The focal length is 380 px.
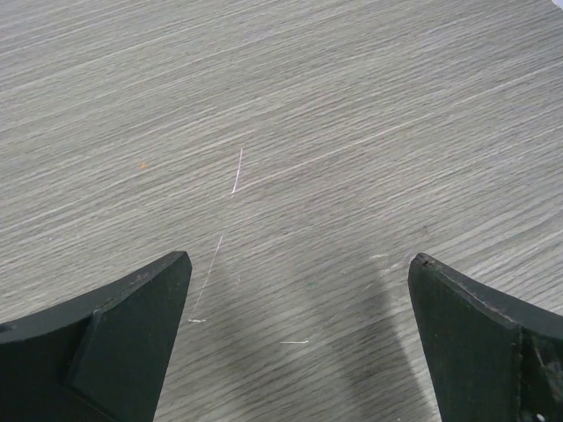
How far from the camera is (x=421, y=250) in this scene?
7.31 inches

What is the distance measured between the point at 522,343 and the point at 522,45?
0.24 metres

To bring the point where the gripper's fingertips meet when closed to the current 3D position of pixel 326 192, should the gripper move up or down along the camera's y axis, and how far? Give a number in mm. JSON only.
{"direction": "up", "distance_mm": 30}

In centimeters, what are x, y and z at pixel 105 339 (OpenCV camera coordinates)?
(-4.1, 3.0, 9.1)

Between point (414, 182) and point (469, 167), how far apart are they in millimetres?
32

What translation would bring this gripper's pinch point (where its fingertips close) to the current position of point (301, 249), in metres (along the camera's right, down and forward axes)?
(0.004, -0.001, 0.042)

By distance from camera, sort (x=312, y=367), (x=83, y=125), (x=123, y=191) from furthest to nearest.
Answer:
(x=83, y=125)
(x=123, y=191)
(x=312, y=367)

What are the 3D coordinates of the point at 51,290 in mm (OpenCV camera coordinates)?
(-114, 40, 194)

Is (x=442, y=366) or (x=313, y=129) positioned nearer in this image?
(x=442, y=366)

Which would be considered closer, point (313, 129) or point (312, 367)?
point (312, 367)

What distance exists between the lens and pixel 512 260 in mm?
180

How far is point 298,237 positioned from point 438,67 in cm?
14.1

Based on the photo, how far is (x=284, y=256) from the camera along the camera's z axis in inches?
7.50

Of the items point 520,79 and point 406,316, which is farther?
point 520,79

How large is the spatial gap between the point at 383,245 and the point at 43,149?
0.20m

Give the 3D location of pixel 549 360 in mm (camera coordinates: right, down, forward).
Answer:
(47, 26, 63)

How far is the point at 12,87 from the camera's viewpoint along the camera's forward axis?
0.25 metres

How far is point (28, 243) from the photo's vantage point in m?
0.20

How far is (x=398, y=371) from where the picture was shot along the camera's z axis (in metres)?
0.17

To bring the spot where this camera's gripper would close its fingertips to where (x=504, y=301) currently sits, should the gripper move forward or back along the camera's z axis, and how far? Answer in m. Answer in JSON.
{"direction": "back", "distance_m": 0.058}

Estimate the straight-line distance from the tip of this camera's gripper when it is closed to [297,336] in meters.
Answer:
0.05

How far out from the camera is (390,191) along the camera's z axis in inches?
7.88

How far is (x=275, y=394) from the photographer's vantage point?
166mm

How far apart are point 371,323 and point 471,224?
73 mm

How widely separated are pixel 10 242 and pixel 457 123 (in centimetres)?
25.3

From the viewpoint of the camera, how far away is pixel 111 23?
0.27 meters

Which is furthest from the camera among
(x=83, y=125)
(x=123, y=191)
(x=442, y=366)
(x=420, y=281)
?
(x=83, y=125)
